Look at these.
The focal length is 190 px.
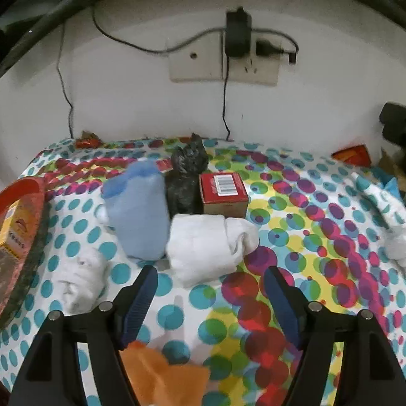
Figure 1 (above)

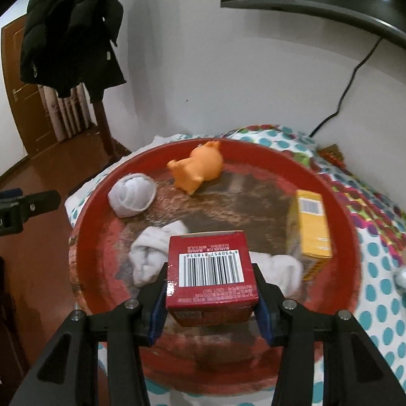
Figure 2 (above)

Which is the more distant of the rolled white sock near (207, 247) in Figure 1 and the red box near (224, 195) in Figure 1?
The farther one is the red box.

